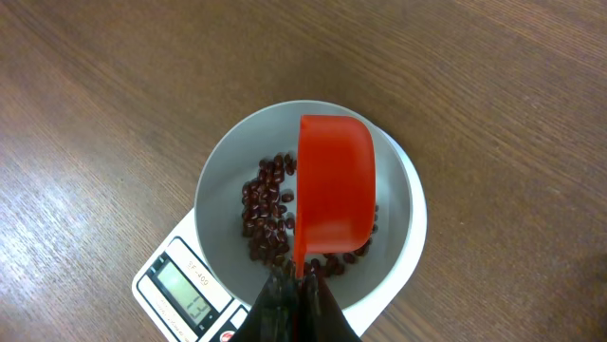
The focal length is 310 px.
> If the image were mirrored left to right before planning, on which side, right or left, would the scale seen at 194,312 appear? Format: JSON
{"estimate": "right"}
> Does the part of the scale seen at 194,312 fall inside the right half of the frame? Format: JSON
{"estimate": "no"}
